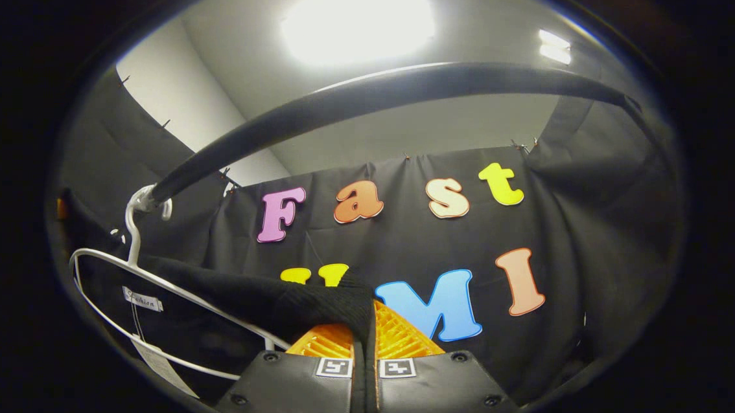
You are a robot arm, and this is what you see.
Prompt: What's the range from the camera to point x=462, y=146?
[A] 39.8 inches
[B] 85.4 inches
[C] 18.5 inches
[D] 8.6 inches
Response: [B]

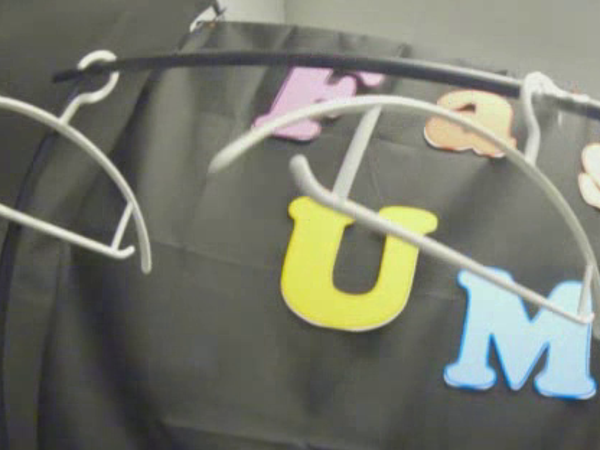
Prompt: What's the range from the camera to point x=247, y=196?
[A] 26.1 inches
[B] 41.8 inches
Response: [B]

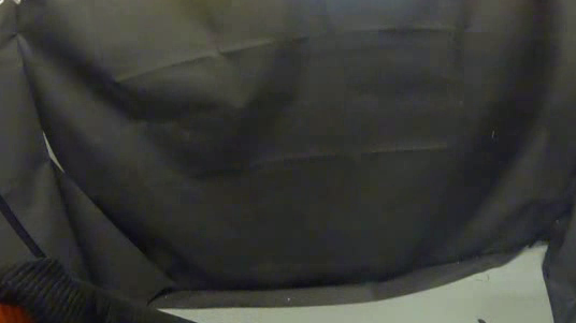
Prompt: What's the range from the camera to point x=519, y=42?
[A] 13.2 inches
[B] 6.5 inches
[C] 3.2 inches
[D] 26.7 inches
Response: [D]

